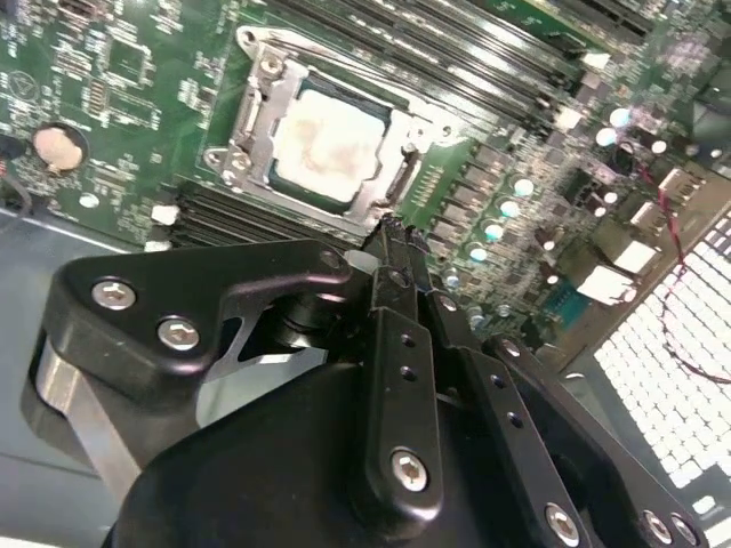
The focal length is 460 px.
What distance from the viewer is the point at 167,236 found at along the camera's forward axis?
220 millimetres

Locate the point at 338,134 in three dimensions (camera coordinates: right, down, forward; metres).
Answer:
(-0.011, -0.061, 0.200)

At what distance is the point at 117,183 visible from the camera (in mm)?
219

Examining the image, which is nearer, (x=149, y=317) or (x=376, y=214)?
(x=149, y=317)

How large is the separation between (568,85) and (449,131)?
5.2 centimetres

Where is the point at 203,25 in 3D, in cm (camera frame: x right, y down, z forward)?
(-6.5, -10.1, 18.3)

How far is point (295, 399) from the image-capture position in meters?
0.07

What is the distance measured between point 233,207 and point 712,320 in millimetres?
216

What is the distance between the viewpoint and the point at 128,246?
237 millimetres

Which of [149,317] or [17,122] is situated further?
[17,122]

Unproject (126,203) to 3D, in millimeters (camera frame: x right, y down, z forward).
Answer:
(-119, -34, 225)

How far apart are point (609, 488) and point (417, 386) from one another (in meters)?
0.04

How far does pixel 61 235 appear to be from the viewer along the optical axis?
0.23m

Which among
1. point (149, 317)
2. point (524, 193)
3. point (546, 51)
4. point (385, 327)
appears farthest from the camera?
point (524, 193)

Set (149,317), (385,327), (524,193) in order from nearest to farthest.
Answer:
(149,317) < (385,327) < (524,193)

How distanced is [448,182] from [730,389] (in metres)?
0.14

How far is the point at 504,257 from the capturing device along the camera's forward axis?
0.24 m

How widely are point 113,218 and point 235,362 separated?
17.3 cm

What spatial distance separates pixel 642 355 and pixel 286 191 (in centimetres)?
18.3

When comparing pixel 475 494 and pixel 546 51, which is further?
pixel 546 51

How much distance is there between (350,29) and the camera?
18.2cm

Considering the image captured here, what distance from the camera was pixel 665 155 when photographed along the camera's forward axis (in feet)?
0.68

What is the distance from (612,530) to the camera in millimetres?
78
